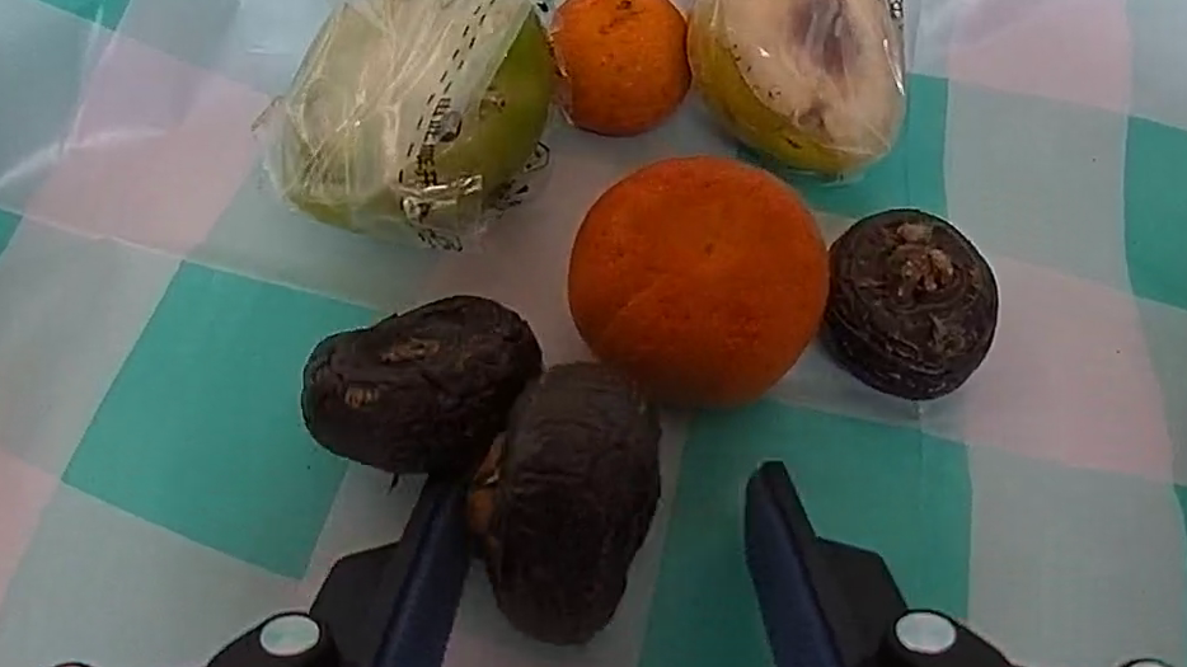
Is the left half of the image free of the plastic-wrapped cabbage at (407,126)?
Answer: no
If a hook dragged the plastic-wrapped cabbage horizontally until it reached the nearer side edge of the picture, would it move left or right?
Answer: left
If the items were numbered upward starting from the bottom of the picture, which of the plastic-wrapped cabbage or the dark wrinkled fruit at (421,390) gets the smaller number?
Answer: the dark wrinkled fruit
